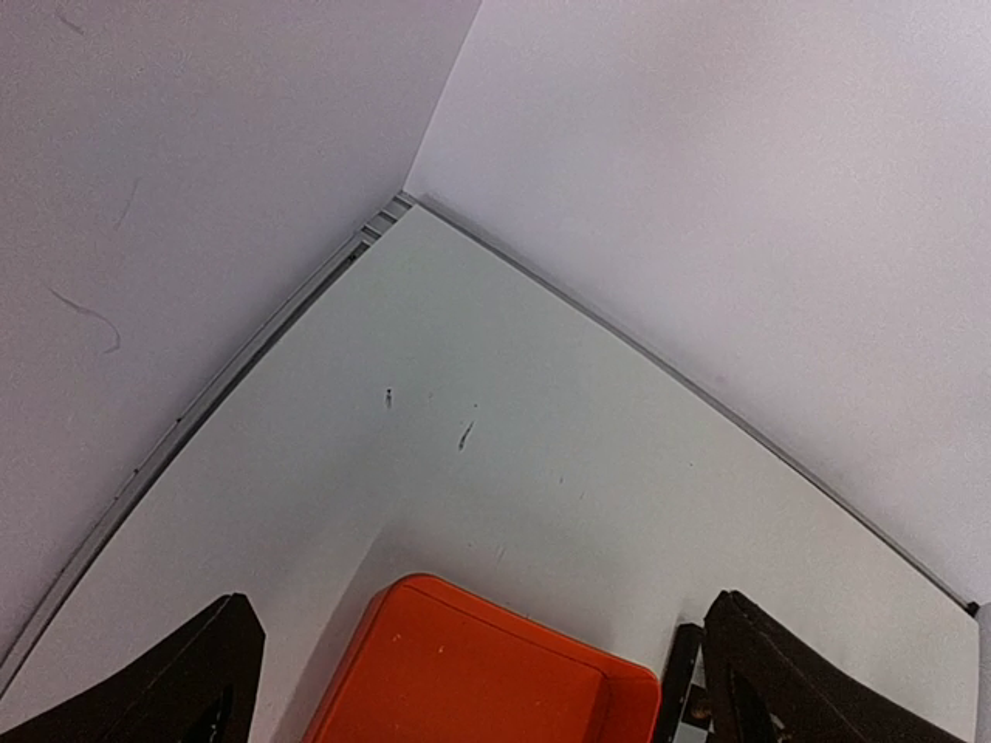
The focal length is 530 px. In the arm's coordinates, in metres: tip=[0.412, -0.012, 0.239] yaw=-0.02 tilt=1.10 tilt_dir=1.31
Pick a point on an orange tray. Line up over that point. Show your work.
Orange tray: pixel (442, 666)
Where the gripper would land: (317, 657)
Gap right in the image ≈ 0.077 m
Gap up in the image ≈ 0.001 m
Image right, in the arm's axes = (cos(yaw), sin(yaw)) = (cos(-0.02), sin(-0.02)) = (1.000, -0.020)
Image up, in the arm's axes = (-sin(yaw), cos(yaw)) = (0.020, 1.000)
Move = gap right × image right + gap up × image up = 0.077 × (1.000, -0.020) + 0.001 × (0.020, 1.000) = (0.077, -0.001) m
Goal = tip + move = (0.412, -0.012) + (0.077, -0.001) = (0.489, -0.013) m
Length of the move = √(0.077² + (-0.001)²) = 0.077 m
Already lined up (within 0.02 m)? 0.077 ≥ 0.02, so no
